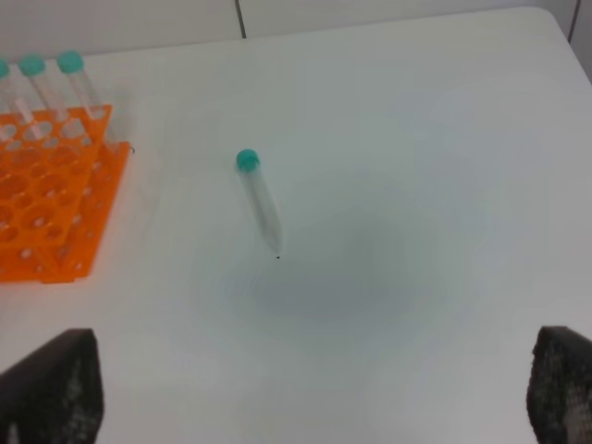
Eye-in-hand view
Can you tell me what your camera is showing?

A clear tube with a teal cap lies on a white tabletop, with an orange rack holding similar tubes at the left and dark gripper fingers at the lower corners.

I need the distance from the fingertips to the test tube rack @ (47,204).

40.8 centimetres

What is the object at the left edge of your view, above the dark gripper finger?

It is an orange test tube rack.

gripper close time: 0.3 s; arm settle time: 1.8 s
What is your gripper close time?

My gripper close time is 0.3 s.

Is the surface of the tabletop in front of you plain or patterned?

Plain

